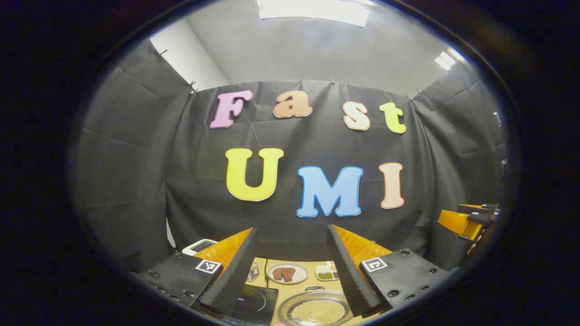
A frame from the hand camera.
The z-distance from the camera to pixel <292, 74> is 200.3 cm.
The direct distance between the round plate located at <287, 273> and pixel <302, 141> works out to 85.1 cm.
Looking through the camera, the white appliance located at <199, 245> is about 53.3 cm away.
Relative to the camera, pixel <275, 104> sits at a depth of 87.6 cm.
